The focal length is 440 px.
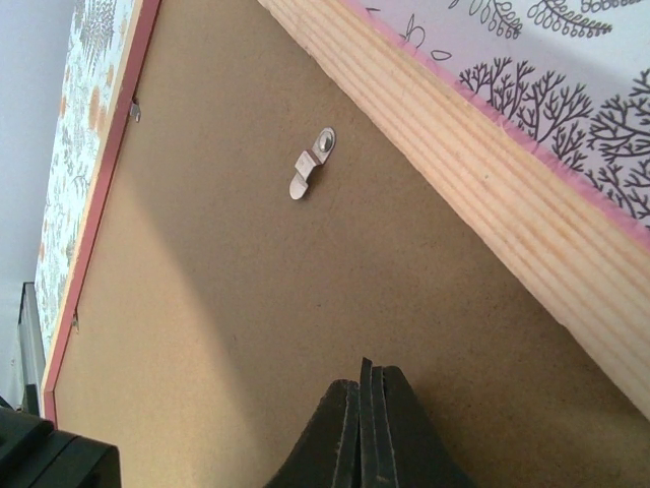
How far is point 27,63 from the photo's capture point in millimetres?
574

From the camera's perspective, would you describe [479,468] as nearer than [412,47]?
Yes

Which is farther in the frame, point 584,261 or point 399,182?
point 399,182

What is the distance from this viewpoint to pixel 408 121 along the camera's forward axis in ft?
0.346

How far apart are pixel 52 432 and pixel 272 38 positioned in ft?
0.452

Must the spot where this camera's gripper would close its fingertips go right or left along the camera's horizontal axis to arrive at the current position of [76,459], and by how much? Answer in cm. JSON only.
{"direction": "left", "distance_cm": 6.4}

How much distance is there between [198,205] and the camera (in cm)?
19.9

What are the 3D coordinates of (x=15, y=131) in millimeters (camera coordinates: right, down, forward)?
(-411, -149, 607)

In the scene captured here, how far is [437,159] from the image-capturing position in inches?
3.89

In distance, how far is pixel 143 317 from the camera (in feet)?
0.813

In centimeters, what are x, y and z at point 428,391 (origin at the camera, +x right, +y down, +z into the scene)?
(2.3, 3.3, 9.7)

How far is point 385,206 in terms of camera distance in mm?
112

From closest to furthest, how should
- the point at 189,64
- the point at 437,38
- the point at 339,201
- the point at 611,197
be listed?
1. the point at 611,197
2. the point at 437,38
3. the point at 339,201
4. the point at 189,64

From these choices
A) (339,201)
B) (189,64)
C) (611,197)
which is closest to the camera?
(611,197)

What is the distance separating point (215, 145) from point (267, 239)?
58 mm

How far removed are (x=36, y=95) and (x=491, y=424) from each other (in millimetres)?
693

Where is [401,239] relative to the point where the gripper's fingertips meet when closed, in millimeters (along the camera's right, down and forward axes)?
(10, -36, 12)

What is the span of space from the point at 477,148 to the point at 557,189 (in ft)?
0.064

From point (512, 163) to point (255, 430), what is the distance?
0.405 ft

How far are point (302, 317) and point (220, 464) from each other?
7.9 centimetres

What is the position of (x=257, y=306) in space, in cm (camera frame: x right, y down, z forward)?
(-2.4, 2.2, 15.7)

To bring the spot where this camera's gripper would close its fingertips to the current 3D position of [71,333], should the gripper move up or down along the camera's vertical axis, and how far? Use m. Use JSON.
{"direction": "down", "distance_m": 0.041}

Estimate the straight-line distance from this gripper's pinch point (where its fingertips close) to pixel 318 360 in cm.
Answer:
3.6

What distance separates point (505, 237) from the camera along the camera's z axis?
0.085 m

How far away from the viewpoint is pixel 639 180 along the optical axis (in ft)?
0.229

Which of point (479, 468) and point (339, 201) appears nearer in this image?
point (479, 468)

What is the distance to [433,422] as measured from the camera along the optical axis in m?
0.095
